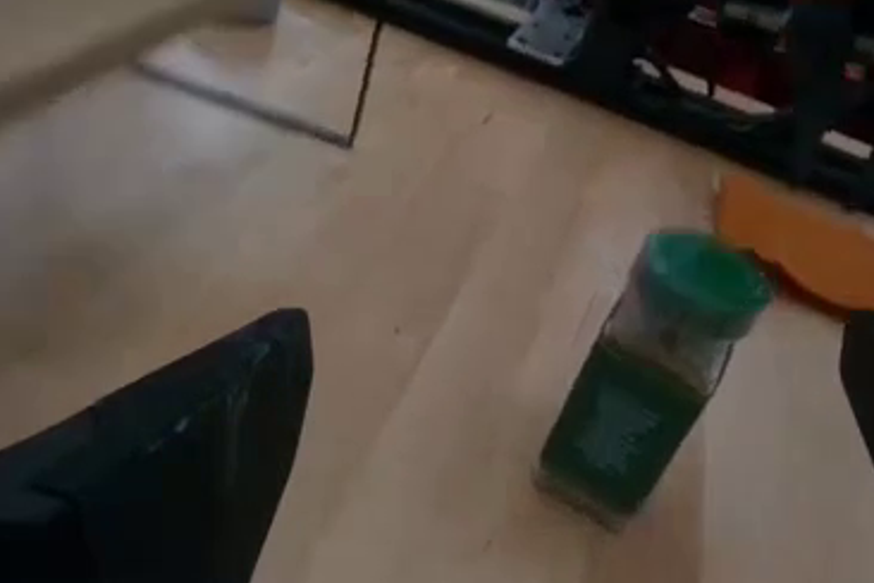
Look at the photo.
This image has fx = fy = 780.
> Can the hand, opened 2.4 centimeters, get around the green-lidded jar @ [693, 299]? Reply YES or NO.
NO
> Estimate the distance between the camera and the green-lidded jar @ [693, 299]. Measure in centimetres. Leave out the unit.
24.1
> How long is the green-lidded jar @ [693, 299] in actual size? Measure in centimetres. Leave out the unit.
11.4
